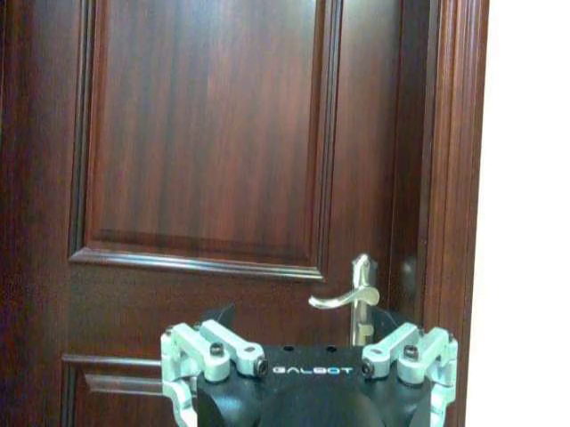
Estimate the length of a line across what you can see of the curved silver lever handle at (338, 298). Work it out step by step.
True size: about 12.4 cm
Edges: (309, 301), (379, 295)
Size in pixels = sqrt((379 - 309)^2 + (301 - 295)^2) = 70 px
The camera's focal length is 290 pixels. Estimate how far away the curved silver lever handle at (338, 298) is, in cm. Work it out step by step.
Distance from the camera = focal length * true size / size in pixels = 290 * 12.4 / 70 = 51.4 cm
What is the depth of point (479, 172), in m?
0.409
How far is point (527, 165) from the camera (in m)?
0.451
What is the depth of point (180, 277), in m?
0.494
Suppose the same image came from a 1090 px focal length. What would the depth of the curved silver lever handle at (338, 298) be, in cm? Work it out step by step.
Distance from the camera = focal length * true size / size in pixels = 1090 * 12.4 / 70 = 193.1 cm
